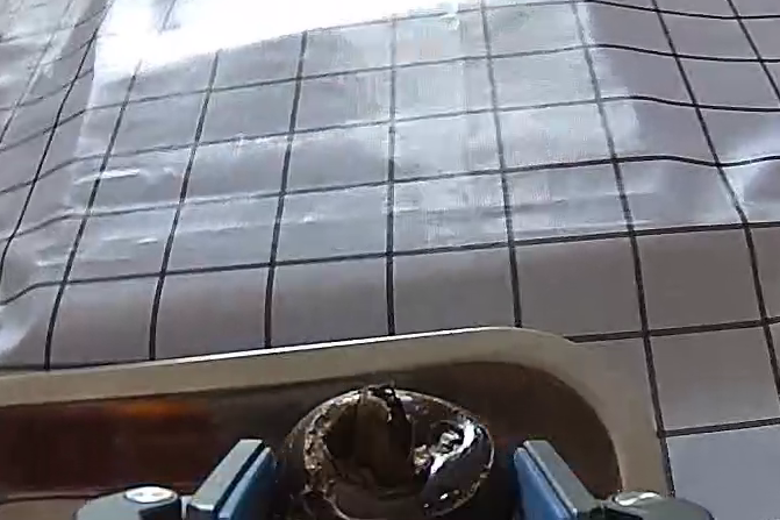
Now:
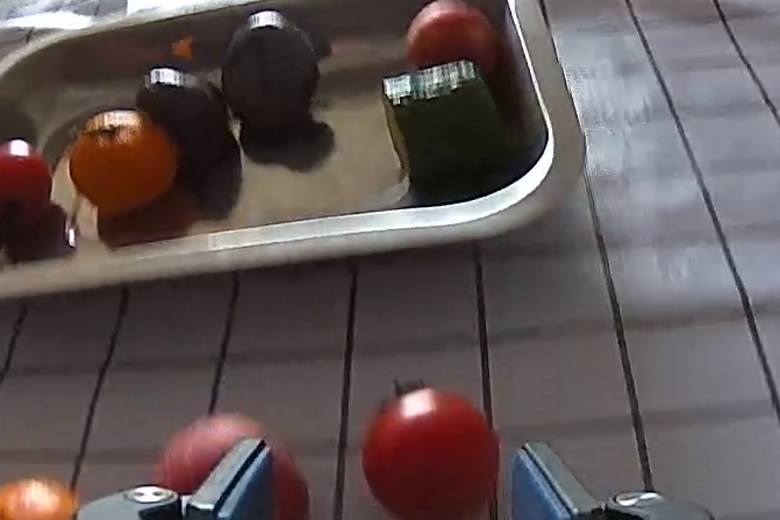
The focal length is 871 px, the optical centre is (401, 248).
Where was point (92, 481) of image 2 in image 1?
out of view
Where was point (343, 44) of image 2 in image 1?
hidden
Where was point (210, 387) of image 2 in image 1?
out of view
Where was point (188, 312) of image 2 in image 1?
out of view
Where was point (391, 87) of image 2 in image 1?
out of view
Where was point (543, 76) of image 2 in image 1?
out of view
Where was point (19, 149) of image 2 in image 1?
out of view
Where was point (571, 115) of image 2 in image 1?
out of view
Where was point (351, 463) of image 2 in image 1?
out of view
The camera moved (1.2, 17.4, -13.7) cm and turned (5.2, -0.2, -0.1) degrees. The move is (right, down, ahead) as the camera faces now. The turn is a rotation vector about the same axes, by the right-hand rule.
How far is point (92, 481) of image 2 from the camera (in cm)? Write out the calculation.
Match in image 1: out of view, so can't triangulate
Estimated depth ~ 23.8 cm
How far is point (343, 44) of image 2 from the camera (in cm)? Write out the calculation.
Match in image 1: hidden, so can't triangulate
Estimated depth ~ 37.8 cm
